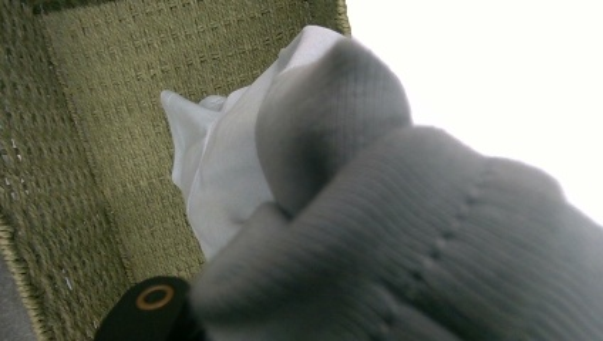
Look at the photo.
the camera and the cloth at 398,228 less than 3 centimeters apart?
nope
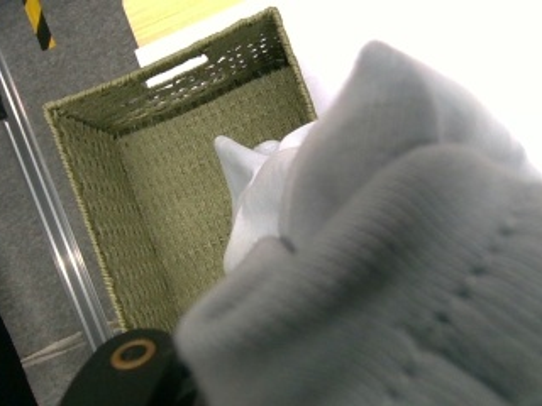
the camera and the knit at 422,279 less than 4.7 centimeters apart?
nope
